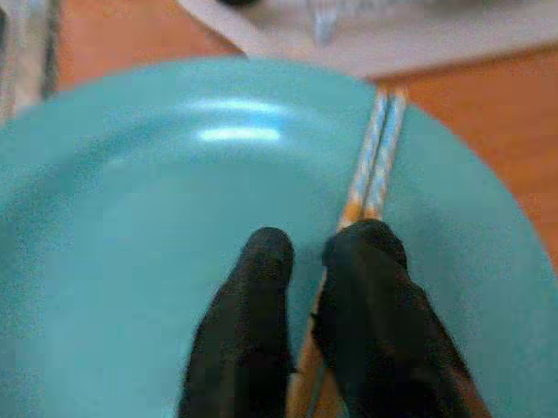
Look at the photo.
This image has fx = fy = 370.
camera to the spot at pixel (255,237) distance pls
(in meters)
0.097 m
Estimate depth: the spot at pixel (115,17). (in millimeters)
293 mm
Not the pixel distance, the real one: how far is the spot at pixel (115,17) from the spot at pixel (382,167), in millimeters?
264 mm
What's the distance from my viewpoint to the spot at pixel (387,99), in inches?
6.7 in
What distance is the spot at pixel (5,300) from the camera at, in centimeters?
13.0 cm
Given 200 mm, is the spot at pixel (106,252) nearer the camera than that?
Yes
